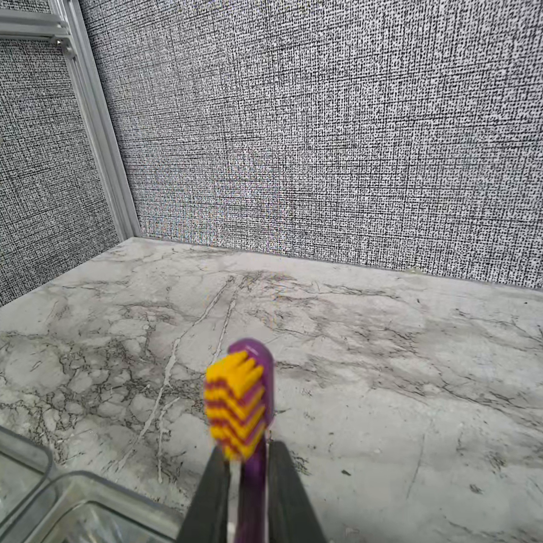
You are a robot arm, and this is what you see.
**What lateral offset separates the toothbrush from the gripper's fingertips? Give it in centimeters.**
Left: 0.3 cm.

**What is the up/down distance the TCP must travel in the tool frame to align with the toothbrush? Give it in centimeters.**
Up: 3.3 cm.

